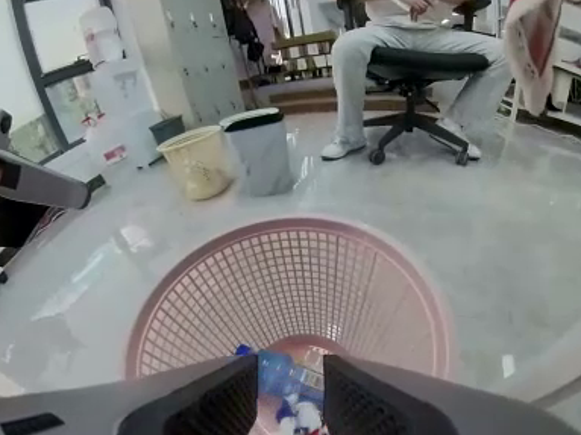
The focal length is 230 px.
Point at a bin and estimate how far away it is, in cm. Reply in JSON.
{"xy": [257, 132], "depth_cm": 67.9}
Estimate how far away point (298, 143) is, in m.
1.33
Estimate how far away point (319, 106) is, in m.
2.04
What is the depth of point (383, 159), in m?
0.92
